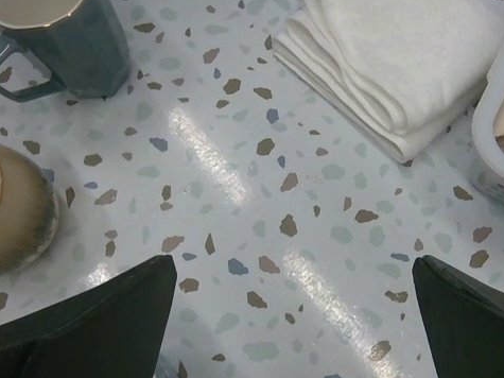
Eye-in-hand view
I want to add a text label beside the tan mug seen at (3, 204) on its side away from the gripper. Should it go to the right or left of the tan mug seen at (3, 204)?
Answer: Left.
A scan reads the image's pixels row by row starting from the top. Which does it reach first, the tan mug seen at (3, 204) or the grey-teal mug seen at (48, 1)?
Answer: The grey-teal mug.
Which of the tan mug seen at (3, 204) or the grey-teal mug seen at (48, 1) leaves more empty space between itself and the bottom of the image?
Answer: The grey-teal mug.
